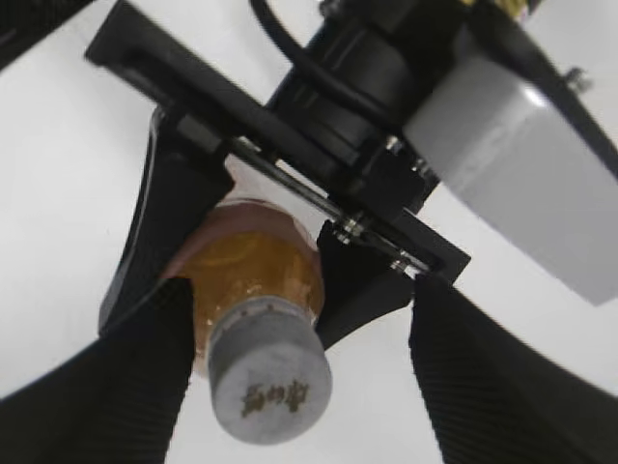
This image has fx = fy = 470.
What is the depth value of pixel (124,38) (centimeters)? 11.5 cm.
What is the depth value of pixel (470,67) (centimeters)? 8.0 cm.
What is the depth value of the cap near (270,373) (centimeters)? 10.2 cm.
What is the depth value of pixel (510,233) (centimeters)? 8.9 cm.
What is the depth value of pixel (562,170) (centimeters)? 8.2 cm.
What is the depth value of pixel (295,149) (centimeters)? 12.7 cm.
